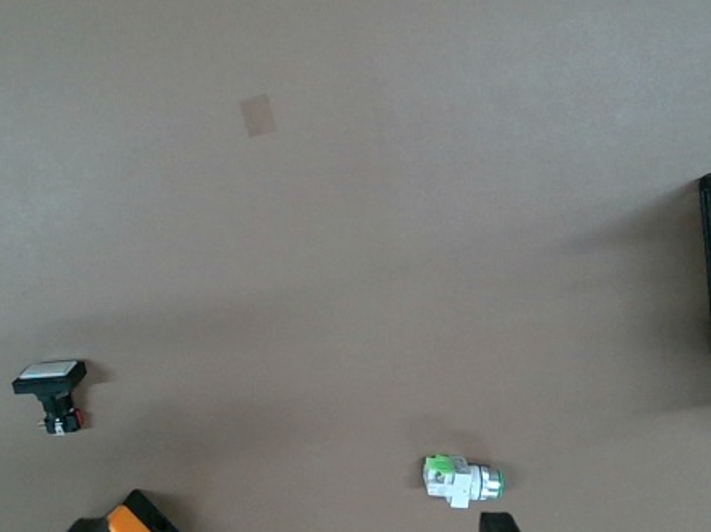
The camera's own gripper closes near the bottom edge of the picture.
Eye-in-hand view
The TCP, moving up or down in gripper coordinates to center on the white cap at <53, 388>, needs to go 4 centimeters down.
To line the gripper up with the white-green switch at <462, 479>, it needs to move 11 centimeters right.
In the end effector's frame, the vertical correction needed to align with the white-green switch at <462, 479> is 12 centimeters down.
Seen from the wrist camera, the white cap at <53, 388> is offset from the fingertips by 22 centimeters left.
